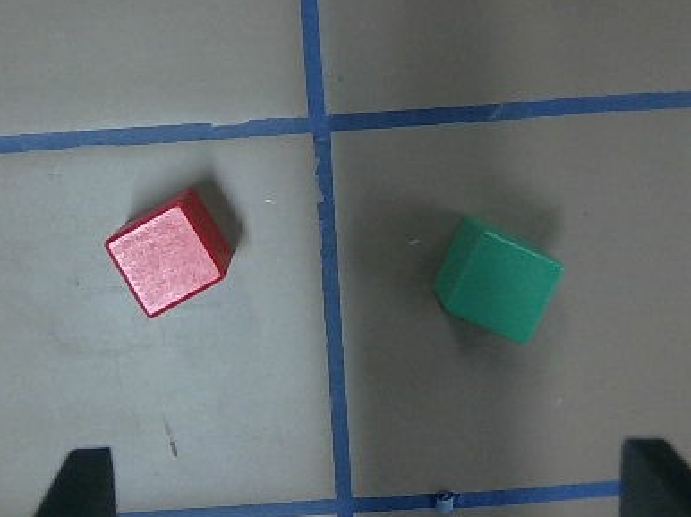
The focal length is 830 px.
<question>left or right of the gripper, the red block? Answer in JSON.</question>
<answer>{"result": "left"}</answer>
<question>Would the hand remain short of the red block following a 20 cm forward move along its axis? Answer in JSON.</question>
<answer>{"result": true}</answer>
